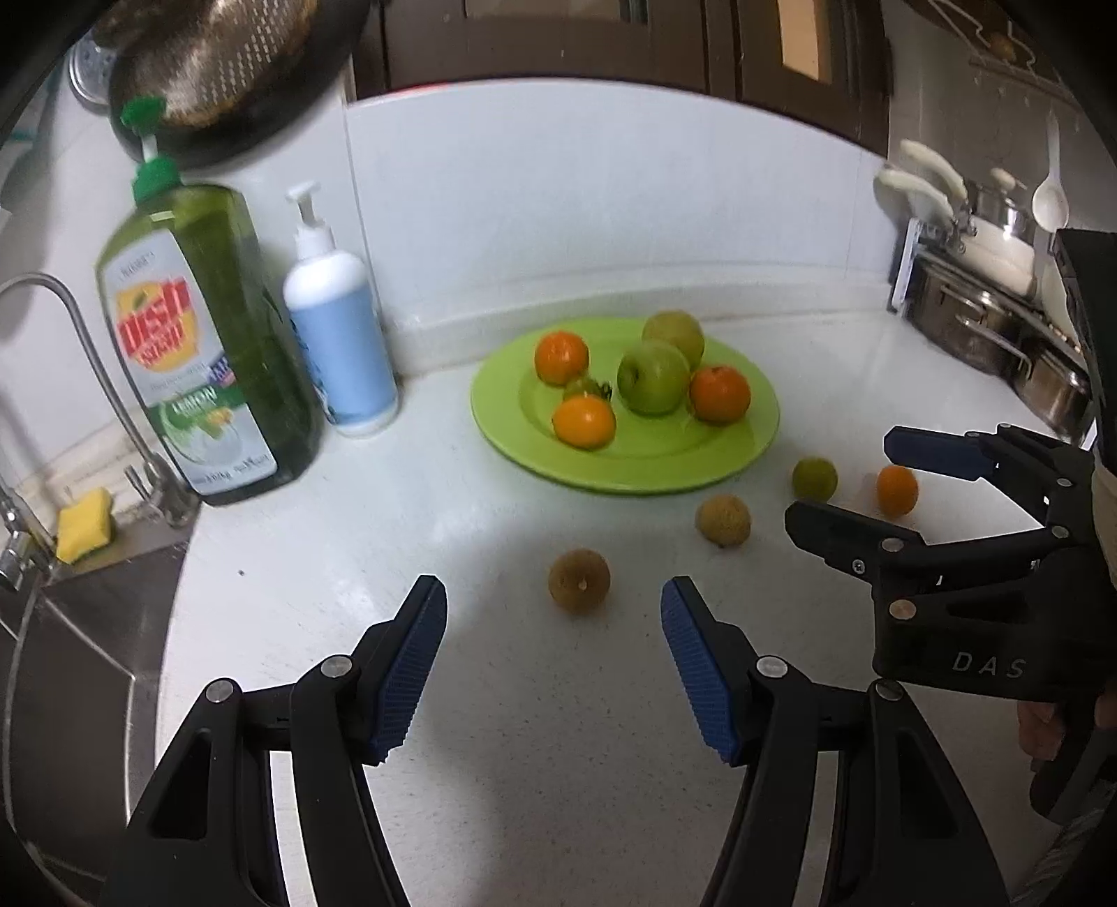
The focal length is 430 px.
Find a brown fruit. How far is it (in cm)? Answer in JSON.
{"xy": [578, 581], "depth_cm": 17.7}
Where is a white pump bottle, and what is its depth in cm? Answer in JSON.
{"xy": [343, 328], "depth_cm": 24.0}
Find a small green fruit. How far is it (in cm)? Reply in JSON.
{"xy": [814, 478], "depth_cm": 21.6}
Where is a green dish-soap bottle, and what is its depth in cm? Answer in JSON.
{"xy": [203, 335], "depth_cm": 17.4}
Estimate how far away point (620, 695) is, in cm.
15.8
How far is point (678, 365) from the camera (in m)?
0.266
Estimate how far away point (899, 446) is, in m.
0.153
